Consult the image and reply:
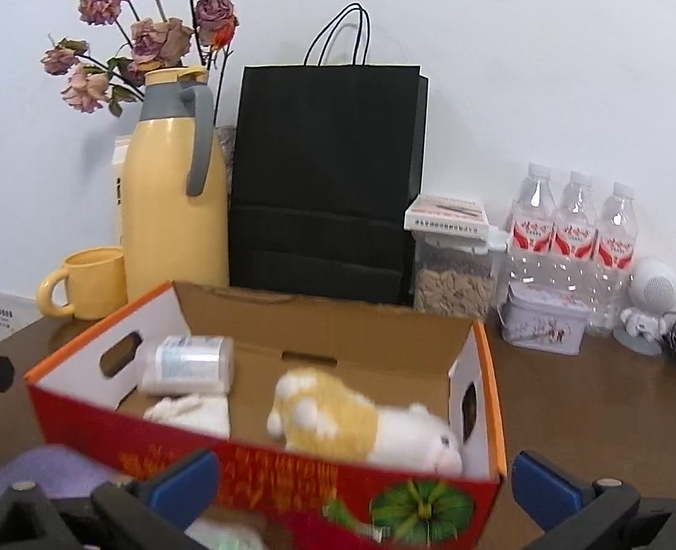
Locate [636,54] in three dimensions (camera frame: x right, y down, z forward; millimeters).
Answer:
(419, -345, 496)

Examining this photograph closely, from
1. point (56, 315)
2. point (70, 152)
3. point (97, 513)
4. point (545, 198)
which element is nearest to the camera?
point (97, 513)

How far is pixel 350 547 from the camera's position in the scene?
19.1 centimetres

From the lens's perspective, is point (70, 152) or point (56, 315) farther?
point (70, 152)

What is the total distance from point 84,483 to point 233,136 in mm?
515

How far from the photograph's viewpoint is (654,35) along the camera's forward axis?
47.6cm

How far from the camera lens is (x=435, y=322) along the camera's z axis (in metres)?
0.42

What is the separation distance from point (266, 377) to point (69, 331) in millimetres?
289

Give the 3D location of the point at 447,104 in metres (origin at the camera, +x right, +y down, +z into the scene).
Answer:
(0.153, -0.251, 0.610)

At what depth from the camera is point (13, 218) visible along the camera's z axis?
0.95 meters

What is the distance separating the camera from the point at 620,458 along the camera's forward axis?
12.49 inches

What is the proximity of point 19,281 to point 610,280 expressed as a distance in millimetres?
1320

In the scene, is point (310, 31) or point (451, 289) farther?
point (310, 31)

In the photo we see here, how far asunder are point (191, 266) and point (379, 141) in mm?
271

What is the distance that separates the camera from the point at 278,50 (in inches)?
25.94

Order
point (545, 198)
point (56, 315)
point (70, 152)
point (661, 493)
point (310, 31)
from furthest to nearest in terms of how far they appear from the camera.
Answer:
1. point (70, 152)
2. point (310, 31)
3. point (545, 198)
4. point (56, 315)
5. point (661, 493)

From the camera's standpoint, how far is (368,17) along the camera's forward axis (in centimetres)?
57.6

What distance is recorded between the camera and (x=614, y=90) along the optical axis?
52.4 cm

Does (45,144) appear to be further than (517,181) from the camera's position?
Yes

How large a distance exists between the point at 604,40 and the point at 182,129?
582 mm

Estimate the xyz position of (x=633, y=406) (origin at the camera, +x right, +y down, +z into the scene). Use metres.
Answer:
(0.322, 0.132, 0.399)

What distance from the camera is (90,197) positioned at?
847mm

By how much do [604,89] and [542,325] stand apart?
1.184ft
